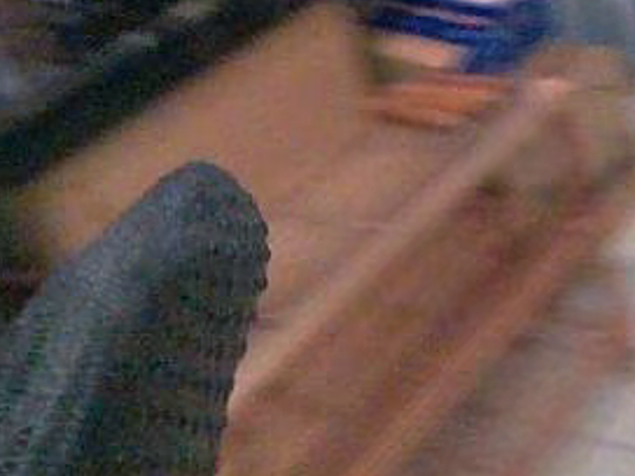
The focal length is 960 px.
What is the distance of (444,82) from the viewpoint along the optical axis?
1061 mm

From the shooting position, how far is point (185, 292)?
0.084 m

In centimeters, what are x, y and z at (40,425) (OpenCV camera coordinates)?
(-1.8, 1.2, 6.7)

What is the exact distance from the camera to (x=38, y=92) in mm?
946

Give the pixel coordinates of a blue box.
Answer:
[451, 17]

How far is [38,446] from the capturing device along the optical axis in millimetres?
66

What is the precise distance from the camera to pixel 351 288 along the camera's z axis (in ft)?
2.801

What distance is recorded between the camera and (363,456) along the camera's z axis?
924 mm

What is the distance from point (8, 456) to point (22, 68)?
101.0 cm

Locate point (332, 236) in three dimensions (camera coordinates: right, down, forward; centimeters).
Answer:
(1.5, -0.2, 91.8)

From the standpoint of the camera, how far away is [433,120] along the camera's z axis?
1.002 m

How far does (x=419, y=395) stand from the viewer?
967mm

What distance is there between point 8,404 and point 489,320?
0.951 meters

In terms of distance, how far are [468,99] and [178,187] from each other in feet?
3.069
